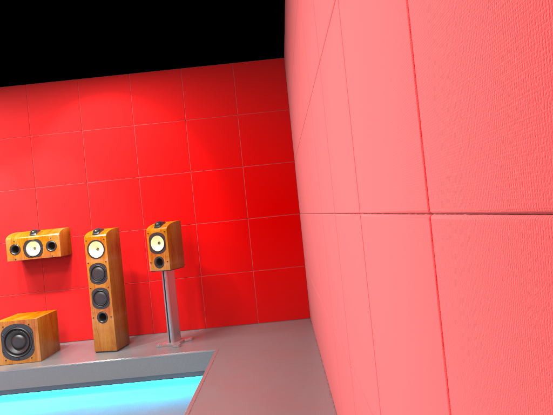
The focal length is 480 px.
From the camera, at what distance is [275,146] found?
458 cm

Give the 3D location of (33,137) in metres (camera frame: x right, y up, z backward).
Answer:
(-2.34, 0.67, -4.60)

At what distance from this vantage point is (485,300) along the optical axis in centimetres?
43

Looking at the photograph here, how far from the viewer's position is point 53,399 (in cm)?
375

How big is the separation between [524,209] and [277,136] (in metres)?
4.29

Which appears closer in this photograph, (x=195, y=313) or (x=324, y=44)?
(x=324, y=44)

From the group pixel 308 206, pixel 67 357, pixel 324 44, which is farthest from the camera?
pixel 67 357

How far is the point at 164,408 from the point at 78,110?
9.45 ft

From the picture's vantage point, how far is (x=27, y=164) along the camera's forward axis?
4599 mm

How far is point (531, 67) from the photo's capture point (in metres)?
0.32

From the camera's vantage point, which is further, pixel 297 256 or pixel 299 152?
pixel 297 256

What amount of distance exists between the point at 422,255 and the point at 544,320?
0.93 ft

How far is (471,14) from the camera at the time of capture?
1.31 ft

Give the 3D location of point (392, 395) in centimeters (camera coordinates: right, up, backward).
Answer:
(22, -35, -91)

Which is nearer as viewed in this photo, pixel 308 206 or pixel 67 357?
pixel 308 206

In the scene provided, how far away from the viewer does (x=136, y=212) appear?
4.58 metres

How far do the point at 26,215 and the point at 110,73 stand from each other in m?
1.59

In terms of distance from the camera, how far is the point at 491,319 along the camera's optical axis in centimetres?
42

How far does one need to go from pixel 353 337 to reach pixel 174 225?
2.93 meters

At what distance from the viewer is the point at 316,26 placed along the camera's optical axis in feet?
5.09

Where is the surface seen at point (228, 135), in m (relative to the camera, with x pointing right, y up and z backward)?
(-0.46, 0.69, -4.58)

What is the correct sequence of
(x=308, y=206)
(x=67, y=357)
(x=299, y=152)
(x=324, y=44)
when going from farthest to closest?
(x=67, y=357) → (x=299, y=152) → (x=308, y=206) → (x=324, y=44)

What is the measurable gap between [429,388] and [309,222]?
2.43 metres
